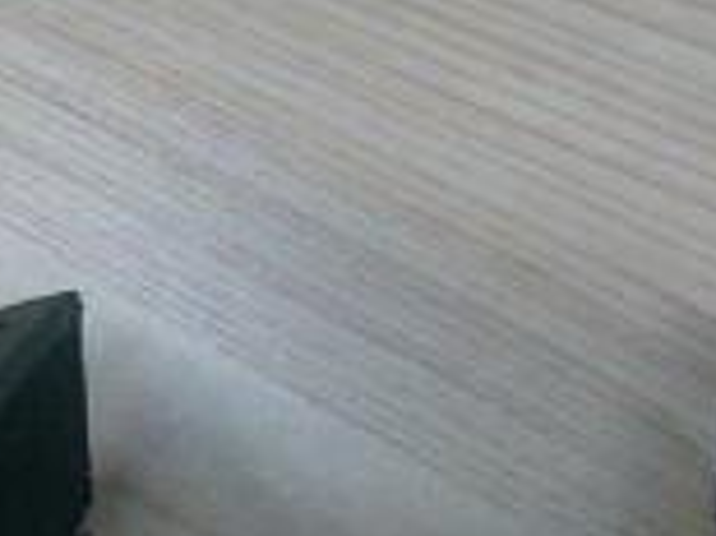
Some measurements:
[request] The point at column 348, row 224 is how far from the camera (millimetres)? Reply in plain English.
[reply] Estimated at 123 mm.
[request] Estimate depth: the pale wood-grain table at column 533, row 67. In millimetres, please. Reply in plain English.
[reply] That's 137 mm.
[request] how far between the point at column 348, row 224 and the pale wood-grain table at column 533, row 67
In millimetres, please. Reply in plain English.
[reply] The distance is about 36 mm.
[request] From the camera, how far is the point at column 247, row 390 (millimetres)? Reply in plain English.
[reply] Maybe 111 mm.
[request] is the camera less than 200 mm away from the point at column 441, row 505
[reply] yes
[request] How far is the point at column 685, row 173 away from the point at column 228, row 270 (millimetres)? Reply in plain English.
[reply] I get 58 mm.
